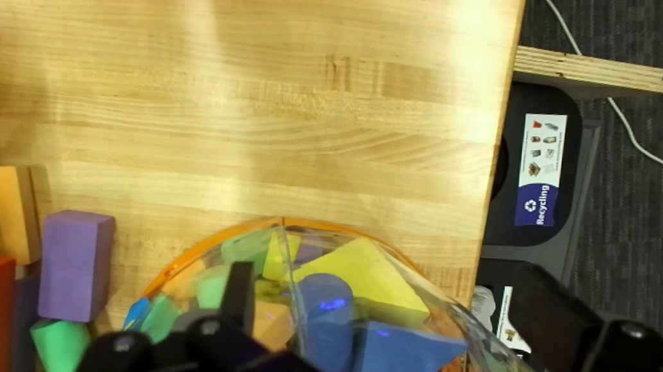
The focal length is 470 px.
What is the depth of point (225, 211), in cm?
38.4
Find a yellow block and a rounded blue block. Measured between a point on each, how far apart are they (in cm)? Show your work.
Yellow block: at (365, 275), depth ≈ 32.6 cm
Rounded blue block: at (327, 312), depth ≈ 29.9 cm
Difference in the image plane ≈ 3.6 cm
Depth difference = 32.6 - 29.9 = 2.7 cm
Total distance = sqrt(difference in the image plane^2 + depth difference^2) = sqrt(3.6^2 + 2.7^2) = 4.5 cm
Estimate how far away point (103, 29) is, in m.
0.35
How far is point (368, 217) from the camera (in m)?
0.39
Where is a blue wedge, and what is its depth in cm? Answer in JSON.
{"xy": [405, 358], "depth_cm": 30.9}
